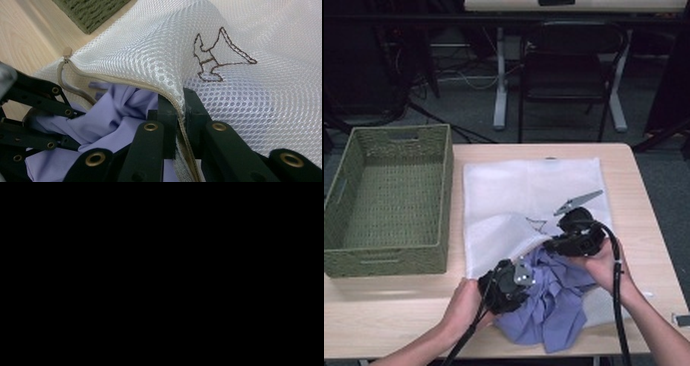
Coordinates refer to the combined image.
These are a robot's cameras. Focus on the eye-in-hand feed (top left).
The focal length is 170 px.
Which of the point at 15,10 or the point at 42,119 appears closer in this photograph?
the point at 42,119

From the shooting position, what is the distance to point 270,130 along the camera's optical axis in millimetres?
138

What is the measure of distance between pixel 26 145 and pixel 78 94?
11.0 cm

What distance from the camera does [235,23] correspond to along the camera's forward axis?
23.1 cm

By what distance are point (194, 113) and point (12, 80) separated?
14.0 centimetres

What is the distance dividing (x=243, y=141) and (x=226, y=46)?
17.4 cm

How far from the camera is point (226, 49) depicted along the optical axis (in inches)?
8.14

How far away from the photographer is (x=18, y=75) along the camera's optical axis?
0.427 feet

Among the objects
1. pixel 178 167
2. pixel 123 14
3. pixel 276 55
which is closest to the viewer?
pixel 178 167

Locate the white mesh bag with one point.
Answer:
[244, 91]

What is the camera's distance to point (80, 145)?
0.164m

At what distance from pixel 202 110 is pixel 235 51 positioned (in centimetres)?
16.3

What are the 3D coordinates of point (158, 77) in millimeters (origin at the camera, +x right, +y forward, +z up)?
(-1, 94, 8)

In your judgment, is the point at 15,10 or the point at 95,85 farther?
the point at 15,10

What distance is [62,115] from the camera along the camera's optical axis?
150mm

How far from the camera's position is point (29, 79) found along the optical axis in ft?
0.449

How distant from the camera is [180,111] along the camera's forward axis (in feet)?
0.286

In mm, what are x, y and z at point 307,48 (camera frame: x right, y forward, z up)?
(194, 214, 57)
